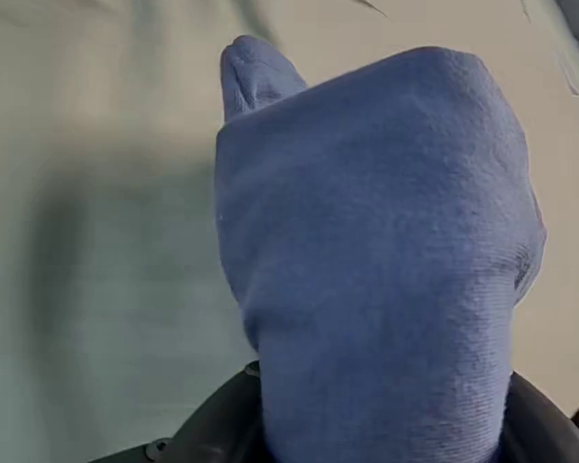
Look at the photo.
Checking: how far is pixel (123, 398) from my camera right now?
Around 5.2 inches.
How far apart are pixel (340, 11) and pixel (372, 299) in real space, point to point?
Around 10.1 inches.
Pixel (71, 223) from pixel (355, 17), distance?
Around 9.5 inches.
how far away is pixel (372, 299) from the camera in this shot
Around 2.6 inches.
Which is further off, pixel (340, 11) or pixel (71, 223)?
Pixel (340, 11).
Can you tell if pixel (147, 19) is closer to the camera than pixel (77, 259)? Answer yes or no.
No.
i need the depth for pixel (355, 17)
Around 10.4 inches.
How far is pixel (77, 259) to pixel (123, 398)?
Around 2.1 inches.
